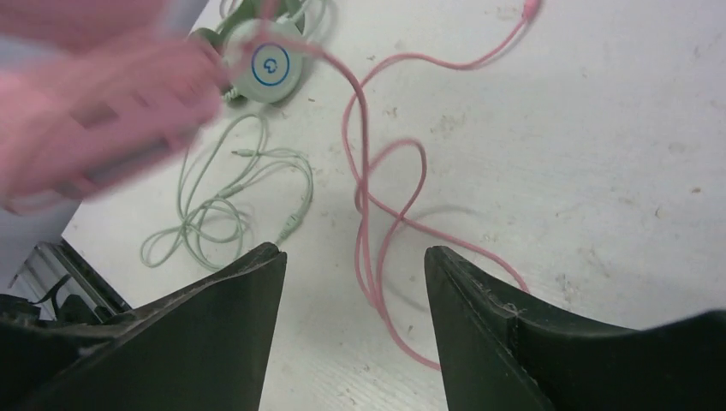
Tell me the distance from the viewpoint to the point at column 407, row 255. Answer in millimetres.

344 millimetres

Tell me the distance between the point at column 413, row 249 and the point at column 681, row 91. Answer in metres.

0.251 metres

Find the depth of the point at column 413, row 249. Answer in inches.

13.6 inches

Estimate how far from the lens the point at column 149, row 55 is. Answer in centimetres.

12.8 centimetres

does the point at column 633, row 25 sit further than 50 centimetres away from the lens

no

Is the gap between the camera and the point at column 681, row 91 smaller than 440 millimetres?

yes

